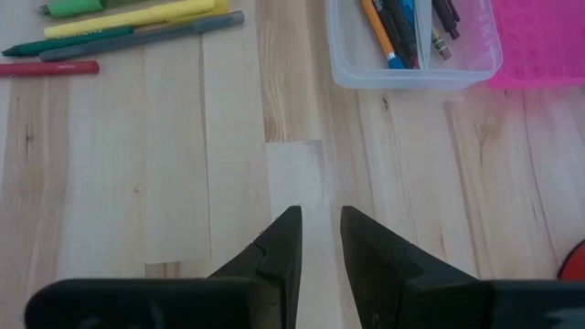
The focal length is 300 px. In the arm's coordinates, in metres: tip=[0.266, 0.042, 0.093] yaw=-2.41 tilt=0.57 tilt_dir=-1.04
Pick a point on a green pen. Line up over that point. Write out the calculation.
Green pen: at (27, 49)
Going straight down, the gripper lands at: (288, 223)
Error right in the picture ≈ -0.190 m
Error up in the picture ≈ 0.121 m
Picture right, in the arm's axes = (cos(yaw), sin(yaw)) = (cos(-2.41), sin(-2.41)) = (-0.744, -0.668)
Picture up, in the arm's axes = (-sin(yaw), cos(yaw)) = (0.668, -0.744)
Move = error right × picture right + error up × picture up = -0.190 × (-0.744, -0.668) + 0.121 × (0.668, -0.744) = (0.222, 0.037) m
Target = tip + move = (0.266, 0.042) + (0.222, 0.037) = (0.488, 0.079) m
Distance to move = √(0.222² + 0.037²) = 0.225 m
Lined up to begin with (within 0.02 m)? 0.225 ≥ 0.02, so no
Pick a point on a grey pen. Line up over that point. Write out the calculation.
Grey pen: at (212, 23)
Going straight down, the gripper lands at: (288, 223)
Error right in the picture ≈ -0.063 m
Error up in the picture ≈ 0.156 m
Picture right, in the arm's axes = (cos(yaw), sin(yaw)) = (cos(-2.41), sin(-2.41)) = (-0.744, -0.668)
Picture up, in the arm's axes = (-sin(yaw), cos(yaw)) = (0.668, -0.744)
Move = error right × picture right + error up × picture up = -0.063 × (-0.744, -0.668) + 0.156 × (0.668, -0.744) = (0.151, -0.074) m
Target = tip + move = (0.266, 0.042) + (0.151, -0.074) = (0.417, -0.032) m
Distance to move = √(0.151² + (-0.074)²) = 0.168 m
Lined up to begin with (within 0.02 m)? 0.168 ≥ 0.02, so no
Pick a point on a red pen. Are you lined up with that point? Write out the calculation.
Red pen: at (61, 68)
Going straight down, the gripper lands at: (288, 223)
Error right in the picture ≈ -0.166 m
Error up in the picture ≈ 0.109 m
Picture right, in the arm's axes = (cos(yaw), sin(yaw)) = (cos(-2.41), sin(-2.41)) = (-0.744, -0.668)
Picture up, in the arm's axes = (-sin(yaw), cos(yaw)) = (0.668, -0.744)
Move = error right × picture right + error up × picture up = -0.166 × (-0.744, -0.668) + 0.109 × (0.668, -0.744) = (0.196, 0.030) m
Target = tip + move = (0.266, 0.042) + (0.196, 0.030) = (0.462, 0.072) m
Distance to move = √(0.196² + 0.030²) = 0.198 m
Lined up (within 0.02 m)? 0.198 ≥ 0.02, so no
